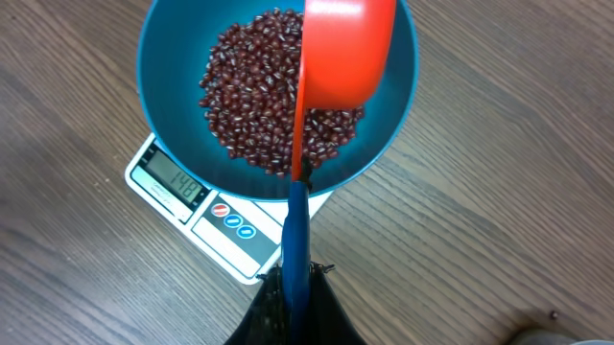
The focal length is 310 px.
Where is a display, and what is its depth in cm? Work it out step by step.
Pixel: (182, 185)
Endpoints: (151, 159), (195, 196)
Size in the image = √((195 - 151)² + (196 - 159)²) = 57 px
Actual size ≈ 5.0 cm
Depth = focal length × actual size / size in the image = 310 × 5.0 / 57 = 27.2 cm
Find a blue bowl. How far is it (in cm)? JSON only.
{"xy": [184, 25], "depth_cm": 21.1}
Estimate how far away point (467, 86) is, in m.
0.275
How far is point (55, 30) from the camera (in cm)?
29.8
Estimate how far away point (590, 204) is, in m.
0.264
